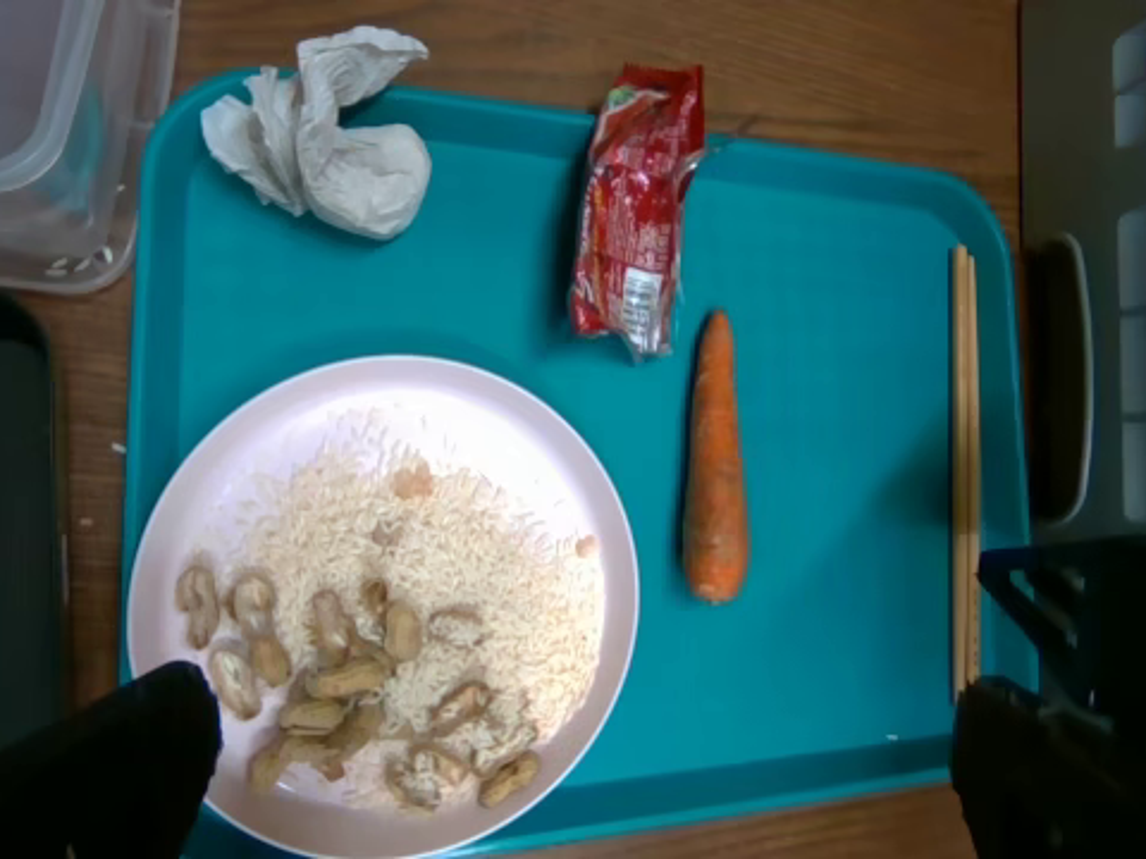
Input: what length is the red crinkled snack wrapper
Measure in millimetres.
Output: 117 millimetres
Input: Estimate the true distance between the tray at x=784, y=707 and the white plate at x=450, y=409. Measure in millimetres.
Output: 207 millimetres
